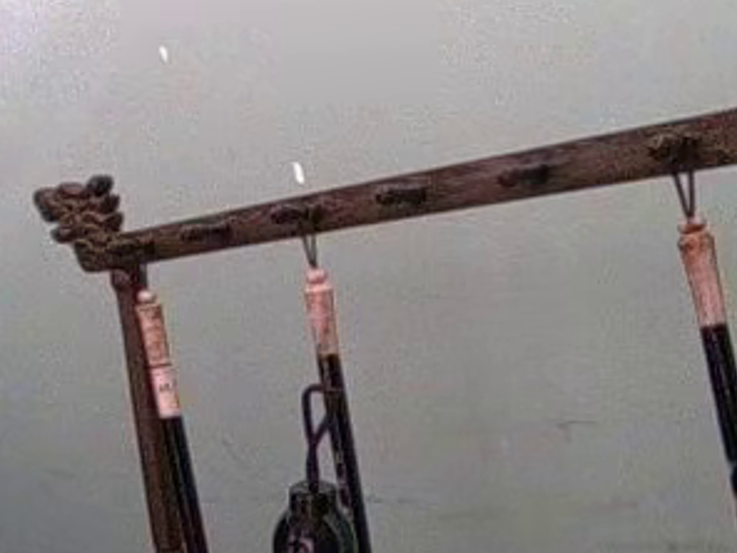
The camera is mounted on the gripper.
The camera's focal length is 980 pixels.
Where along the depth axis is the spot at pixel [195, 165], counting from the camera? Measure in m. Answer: Around 0.573m
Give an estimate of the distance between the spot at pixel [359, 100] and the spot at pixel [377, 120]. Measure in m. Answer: Around 0.014m
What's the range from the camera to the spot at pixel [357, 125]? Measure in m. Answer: Around 0.508m
